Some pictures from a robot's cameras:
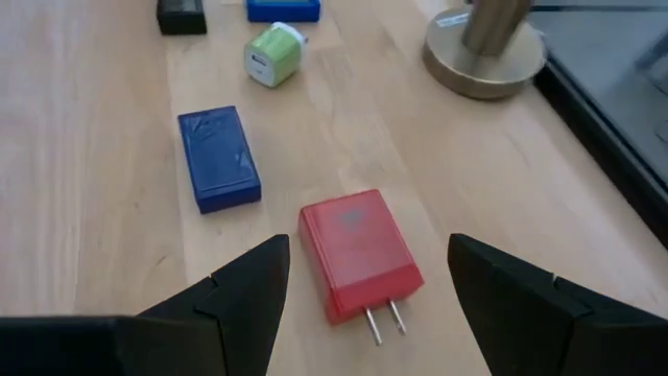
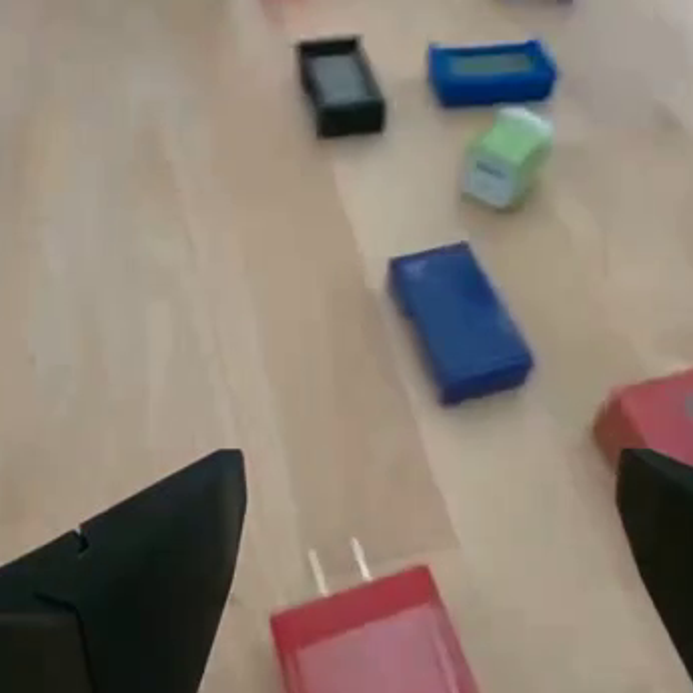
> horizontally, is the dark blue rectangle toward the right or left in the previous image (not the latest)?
Left
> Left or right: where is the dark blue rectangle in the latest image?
Right
